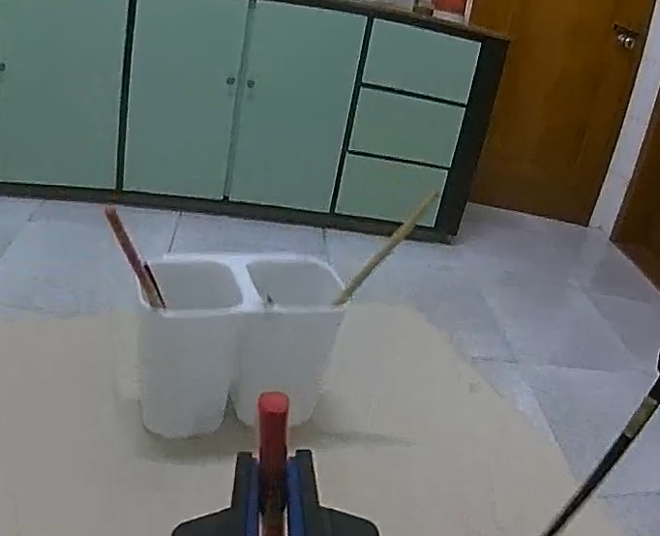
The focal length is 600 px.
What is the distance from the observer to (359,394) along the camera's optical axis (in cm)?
53.1

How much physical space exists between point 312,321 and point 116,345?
0.689ft

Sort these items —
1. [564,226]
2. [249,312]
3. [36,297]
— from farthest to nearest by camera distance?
[564,226], [36,297], [249,312]

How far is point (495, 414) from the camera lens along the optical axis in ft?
1.784

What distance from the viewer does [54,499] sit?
1.159ft

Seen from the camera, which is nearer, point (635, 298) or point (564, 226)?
point (635, 298)

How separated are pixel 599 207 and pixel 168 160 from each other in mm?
2073

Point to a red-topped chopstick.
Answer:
(272,431)

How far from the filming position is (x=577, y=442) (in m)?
1.327

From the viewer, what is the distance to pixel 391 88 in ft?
6.156

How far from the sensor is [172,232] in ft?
6.122

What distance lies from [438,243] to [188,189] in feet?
3.053

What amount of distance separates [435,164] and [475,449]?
5.340 feet

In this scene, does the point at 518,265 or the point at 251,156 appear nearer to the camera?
the point at 251,156

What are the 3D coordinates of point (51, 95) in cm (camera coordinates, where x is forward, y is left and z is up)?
(174.8, 90.0, 58.8)

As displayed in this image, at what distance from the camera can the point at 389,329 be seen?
0.638 meters

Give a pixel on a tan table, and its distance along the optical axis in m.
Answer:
[1, 490], 0.346 m

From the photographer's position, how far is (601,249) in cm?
258.5

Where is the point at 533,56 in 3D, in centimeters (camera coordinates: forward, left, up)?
(238.6, -90.3, 93.0)
